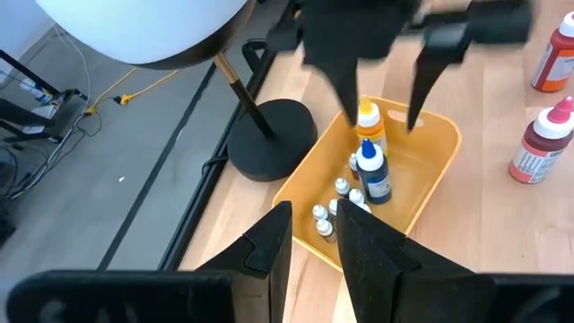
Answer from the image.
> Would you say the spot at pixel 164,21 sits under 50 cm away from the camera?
yes
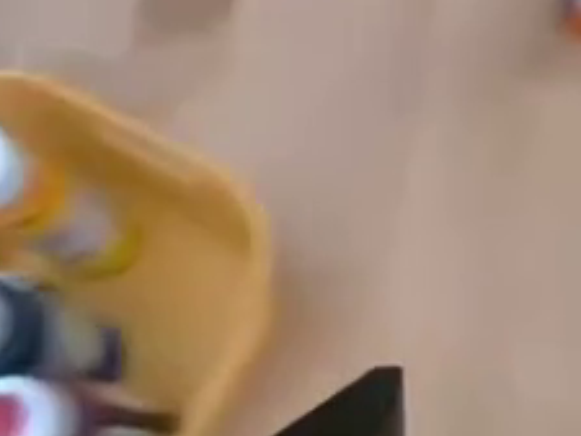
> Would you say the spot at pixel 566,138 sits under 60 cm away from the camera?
yes
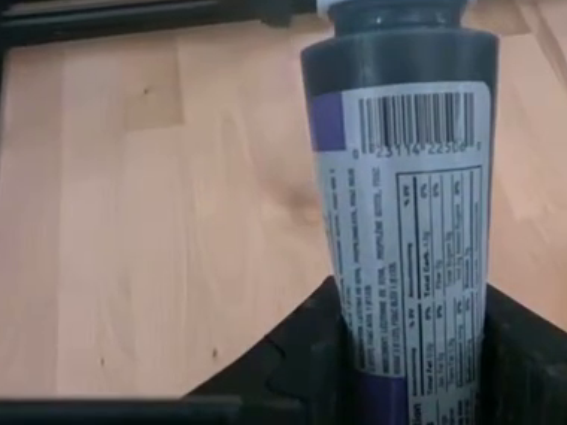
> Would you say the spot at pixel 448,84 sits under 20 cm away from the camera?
yes
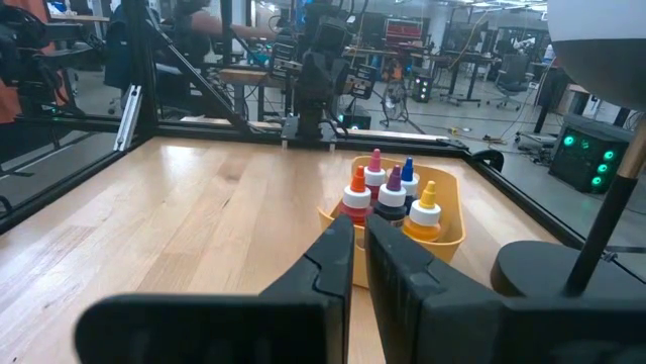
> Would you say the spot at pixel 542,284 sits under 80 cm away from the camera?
yes
